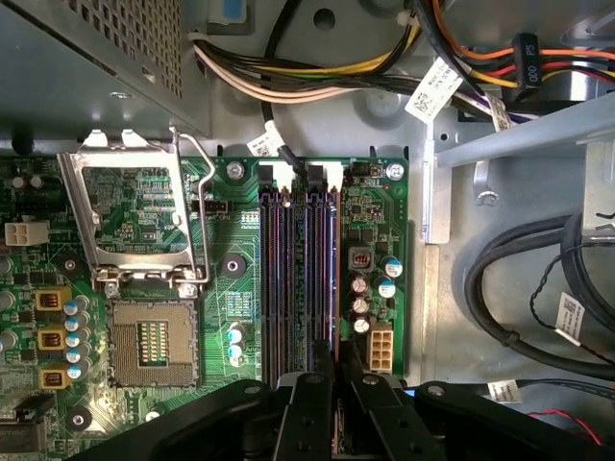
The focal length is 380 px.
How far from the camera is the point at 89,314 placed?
175 mm

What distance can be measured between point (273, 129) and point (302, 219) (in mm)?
44

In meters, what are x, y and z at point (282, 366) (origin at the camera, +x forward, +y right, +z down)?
(0.163, -0.011, 0.057)

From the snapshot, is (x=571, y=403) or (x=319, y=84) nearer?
(x=319, y=84)

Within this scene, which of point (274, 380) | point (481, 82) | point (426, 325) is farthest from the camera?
point (426, 325)

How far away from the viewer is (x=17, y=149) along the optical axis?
6.93 inches

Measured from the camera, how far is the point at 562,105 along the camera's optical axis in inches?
6.14

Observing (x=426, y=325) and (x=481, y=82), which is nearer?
(x=481, y=82)

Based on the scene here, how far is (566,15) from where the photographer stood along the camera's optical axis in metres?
0.134

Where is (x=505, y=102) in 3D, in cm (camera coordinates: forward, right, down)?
(15.0, 7.9, -5.3)

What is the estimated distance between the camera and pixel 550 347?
193 millimetres

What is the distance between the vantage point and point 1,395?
0.179 meters

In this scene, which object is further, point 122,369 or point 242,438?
point 122,369

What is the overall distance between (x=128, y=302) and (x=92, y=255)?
0.084 ft

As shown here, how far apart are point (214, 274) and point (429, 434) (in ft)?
0.390

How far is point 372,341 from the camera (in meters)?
0.167

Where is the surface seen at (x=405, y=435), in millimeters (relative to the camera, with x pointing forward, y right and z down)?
(81, 21, 43)

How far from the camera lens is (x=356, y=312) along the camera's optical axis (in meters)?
0.168

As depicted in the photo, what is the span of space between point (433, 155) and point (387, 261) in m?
0.055

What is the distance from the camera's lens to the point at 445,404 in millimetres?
98

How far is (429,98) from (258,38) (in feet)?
0.278

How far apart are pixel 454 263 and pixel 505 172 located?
52 millimetres

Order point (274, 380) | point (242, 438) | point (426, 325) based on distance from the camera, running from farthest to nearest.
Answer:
point (426, 325) > point (274, 380) > point (242, 438)
